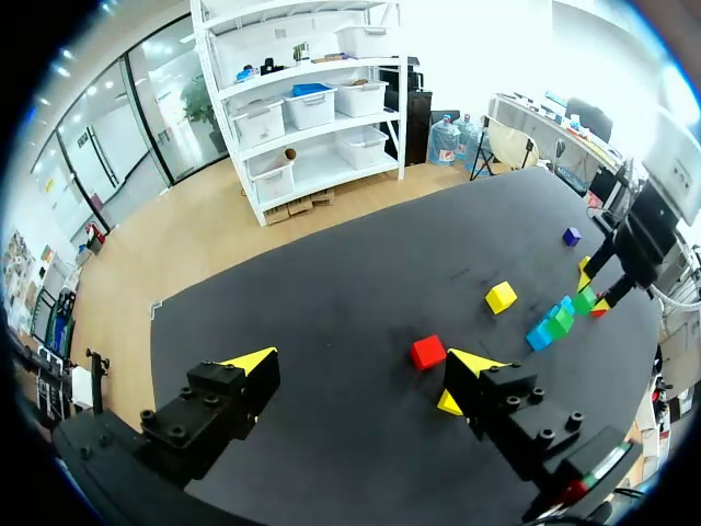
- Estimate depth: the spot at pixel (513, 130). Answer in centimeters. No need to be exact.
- 107 cm from the camera.
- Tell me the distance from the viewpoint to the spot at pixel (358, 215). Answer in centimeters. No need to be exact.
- The camera is 153 cm from the spot at pixel (358, 215).
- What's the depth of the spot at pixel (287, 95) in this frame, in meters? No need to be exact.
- 1.14 m.
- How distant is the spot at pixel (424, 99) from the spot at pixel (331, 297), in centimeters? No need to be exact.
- Estimated: 181 cm.
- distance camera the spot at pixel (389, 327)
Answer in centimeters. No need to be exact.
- That's 29 cm.
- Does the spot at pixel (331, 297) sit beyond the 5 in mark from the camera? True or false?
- True.
